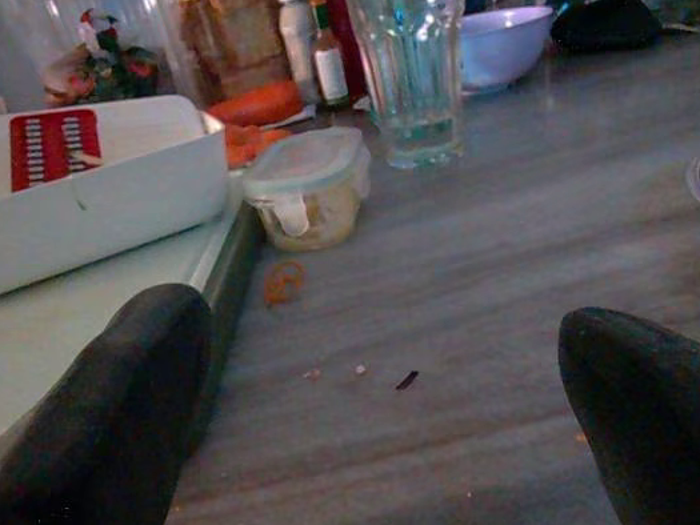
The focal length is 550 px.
the surface at 531,71 distance to camera	0.59m
the surface at 174,219 distance to camera	0.31m
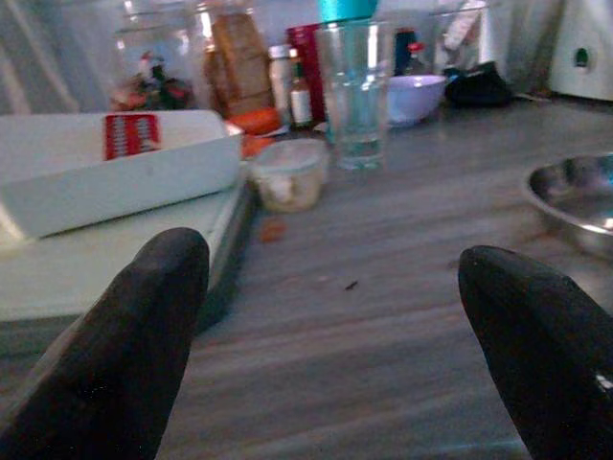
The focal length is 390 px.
the surface at 117,36 distance to camera	0.67m
the surface at 143,29 distance to camera	0.66m
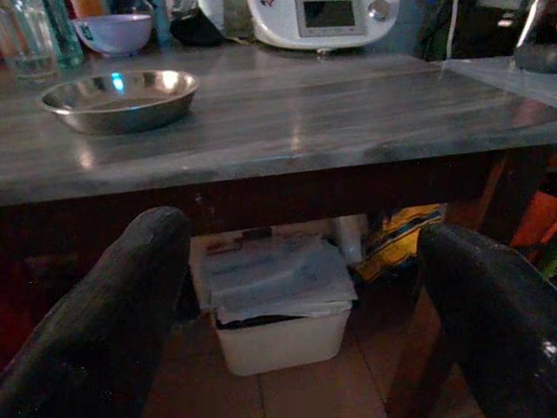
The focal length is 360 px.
the surface at 194,109 distance to camera	0.40m
the surface at 393,183 distance to camera	0.36m
